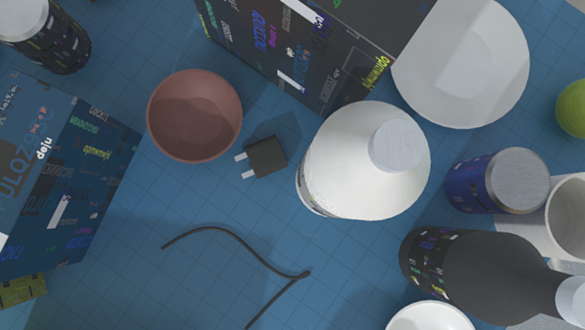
- The bottle at (364, 163) or the mug at (564, 221): which one is nearer the camera?
- The bottle
- The bowl at (193, 116) or pixel (461, 305): which one is nearer the camera?
- Pixel (461, 305)
- Pixel (350, 35) or pixel (471, 48): which one is nearer the camera?
- Pixel (350, 35)
- Pixel (525, 159) or pixel (426, 225): which one is nearer the camera?
- Pixel (525, 159)
